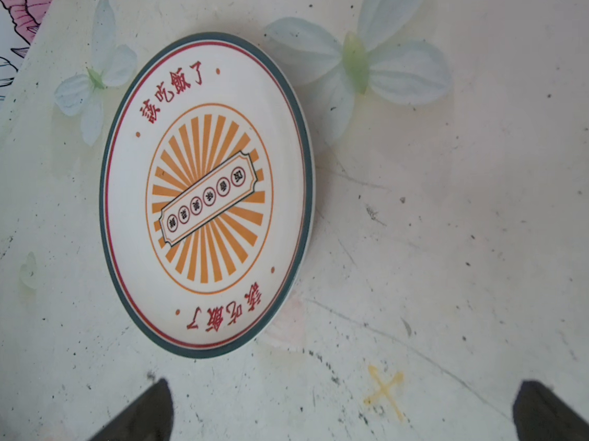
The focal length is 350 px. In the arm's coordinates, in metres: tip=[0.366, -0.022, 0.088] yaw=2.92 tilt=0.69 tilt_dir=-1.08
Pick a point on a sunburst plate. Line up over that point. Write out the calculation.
Sunburst plate: pixel (206, 195)
Spot straight below the gripper: (421, 322)
Error right in the picture ≈ -0.132 m
Error up in the picture ≈ 0.059 m
Picture right, in the arm's axes = (cos(yaw), sin(yaw)) = (cos(2.92), sin(2.92)) = (-0.976, 0.220)
Picture up, in the arm's axes = (-sin(yaw), cos(yaw)) = (-0.220, -0.976)
Move = error right * picture right + error up * picture up = -0.132 * (-0.976, 0.220) + 0.059 * (-0.220, -0.976) = (0.116, -0.087) m
New position = tip + move = (0.366, -0.022) + (0.116, -0.087) = (0.482, -0.109) m
Distance to move = sqrt(0.116^2 + (-0.087)^2) = 0.145 m
Already lined up (within 0.02 m)? 0.145 >= 0.02, so no
